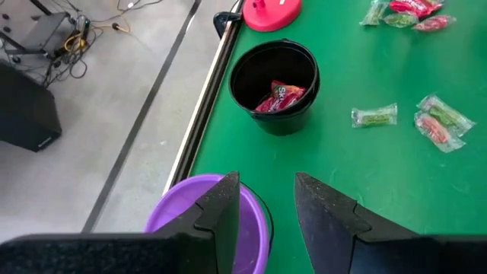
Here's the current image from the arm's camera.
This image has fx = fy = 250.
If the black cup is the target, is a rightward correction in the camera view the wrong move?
no
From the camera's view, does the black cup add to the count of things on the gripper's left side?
no
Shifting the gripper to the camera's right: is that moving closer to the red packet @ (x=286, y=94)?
yes
